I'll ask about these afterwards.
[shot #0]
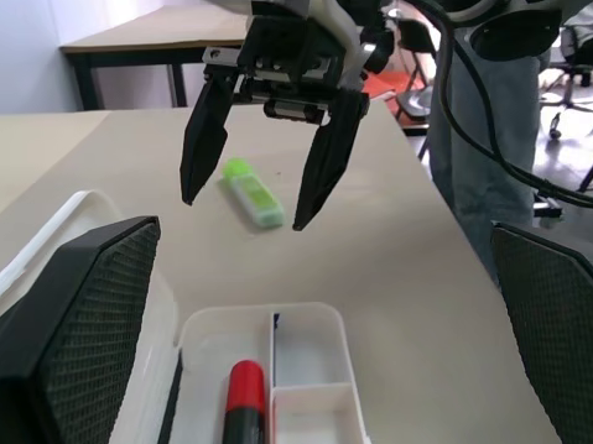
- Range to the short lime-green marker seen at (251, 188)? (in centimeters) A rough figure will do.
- about 43 centimeters
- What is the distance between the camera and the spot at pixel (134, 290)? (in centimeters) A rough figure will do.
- about 9 centimeters
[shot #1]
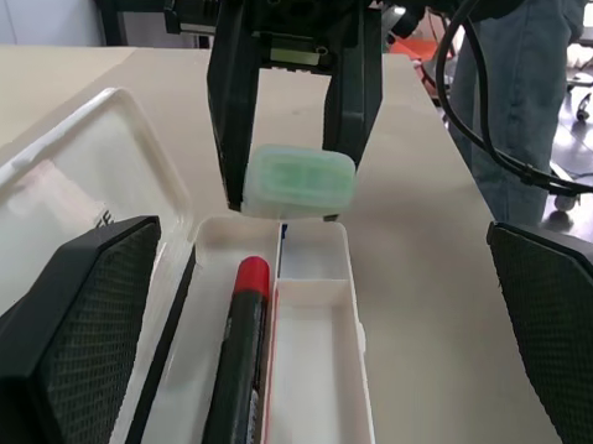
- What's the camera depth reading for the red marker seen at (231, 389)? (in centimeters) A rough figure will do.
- about 19 centimeters
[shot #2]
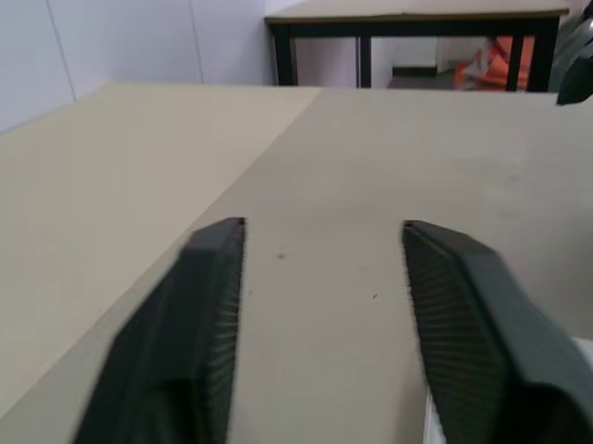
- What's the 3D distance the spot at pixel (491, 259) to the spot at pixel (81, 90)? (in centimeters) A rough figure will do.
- about 80 centimeters
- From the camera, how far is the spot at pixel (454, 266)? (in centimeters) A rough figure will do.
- about 8 centimeters
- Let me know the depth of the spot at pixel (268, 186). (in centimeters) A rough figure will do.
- about 46 centimeters
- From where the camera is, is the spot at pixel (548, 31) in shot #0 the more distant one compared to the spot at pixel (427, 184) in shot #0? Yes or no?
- no
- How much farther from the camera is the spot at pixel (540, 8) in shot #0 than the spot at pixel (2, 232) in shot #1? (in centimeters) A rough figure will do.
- 16 centimeters
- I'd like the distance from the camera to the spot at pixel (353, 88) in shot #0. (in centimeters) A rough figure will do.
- about 26 centimeters
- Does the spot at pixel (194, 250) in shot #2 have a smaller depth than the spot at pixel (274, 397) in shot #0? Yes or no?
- yes
